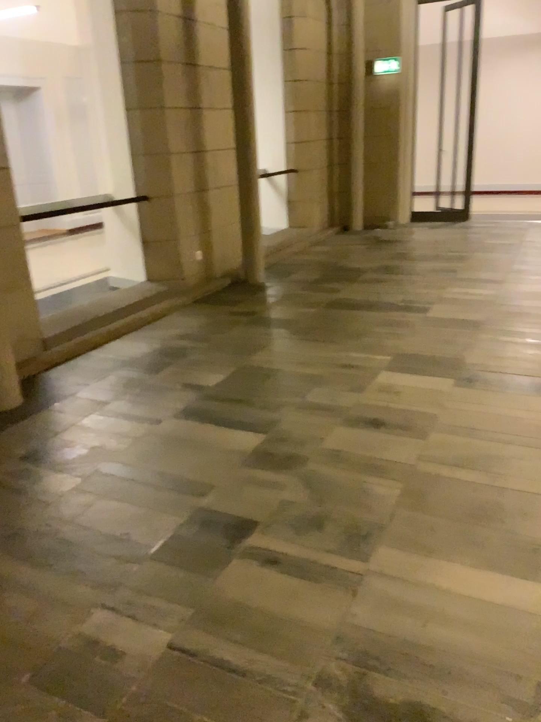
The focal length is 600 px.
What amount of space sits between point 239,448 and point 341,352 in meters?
1.43

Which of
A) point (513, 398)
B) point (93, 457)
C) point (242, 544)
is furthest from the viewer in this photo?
point (513, 398)

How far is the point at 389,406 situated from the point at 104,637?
6.45ft

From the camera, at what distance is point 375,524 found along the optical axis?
91.9 inches

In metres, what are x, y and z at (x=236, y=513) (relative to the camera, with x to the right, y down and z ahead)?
(-0.13, 0.65, 2.45)

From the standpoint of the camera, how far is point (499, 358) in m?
3.93

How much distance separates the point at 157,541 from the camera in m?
2.30

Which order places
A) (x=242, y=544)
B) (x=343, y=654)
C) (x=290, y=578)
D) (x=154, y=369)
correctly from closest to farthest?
(x=343, y=654)
(x=290, y=578)
(x=242, y=544)
(x=154, y=369)

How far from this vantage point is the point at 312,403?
11.2 feet

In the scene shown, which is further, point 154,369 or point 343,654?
point 154,369

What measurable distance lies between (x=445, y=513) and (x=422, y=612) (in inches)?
22.0

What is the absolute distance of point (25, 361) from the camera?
13.6 feet

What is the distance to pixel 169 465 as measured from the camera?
2.83 meters

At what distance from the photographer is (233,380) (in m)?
3.76

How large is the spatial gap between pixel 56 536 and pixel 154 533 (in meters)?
0.38

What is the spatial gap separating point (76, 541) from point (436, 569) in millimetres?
1336

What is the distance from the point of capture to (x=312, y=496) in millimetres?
2541

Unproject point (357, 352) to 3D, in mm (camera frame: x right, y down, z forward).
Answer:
(608, -4, 4133)

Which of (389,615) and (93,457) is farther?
(93,457)

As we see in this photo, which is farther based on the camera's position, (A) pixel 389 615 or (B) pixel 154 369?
(B) pixel 154 369

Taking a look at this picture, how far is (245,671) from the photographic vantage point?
1719 millimetres

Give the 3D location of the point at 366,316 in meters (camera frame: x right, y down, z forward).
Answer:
(0.79, -0.30, 4.89)

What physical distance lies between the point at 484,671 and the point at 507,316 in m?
3.52
